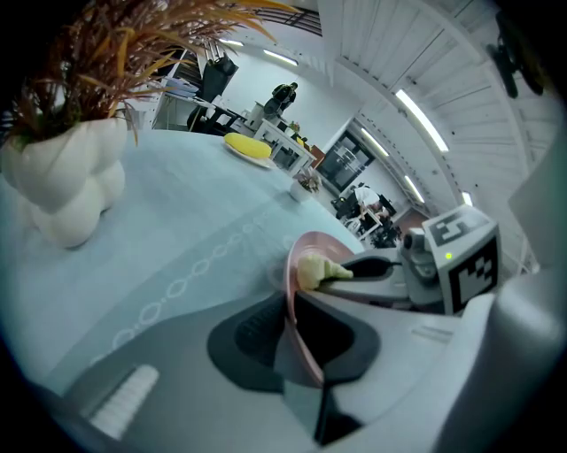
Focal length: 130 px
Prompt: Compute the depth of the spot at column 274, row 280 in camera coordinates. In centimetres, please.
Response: 14.8cm

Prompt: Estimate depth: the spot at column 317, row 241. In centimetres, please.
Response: 21.5cm

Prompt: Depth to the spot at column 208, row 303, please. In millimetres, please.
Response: 90mm

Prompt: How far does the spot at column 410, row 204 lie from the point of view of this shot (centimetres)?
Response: 440.1cm

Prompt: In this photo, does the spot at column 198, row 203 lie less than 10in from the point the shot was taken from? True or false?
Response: true

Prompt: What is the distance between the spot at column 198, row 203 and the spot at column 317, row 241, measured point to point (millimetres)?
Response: 183mm

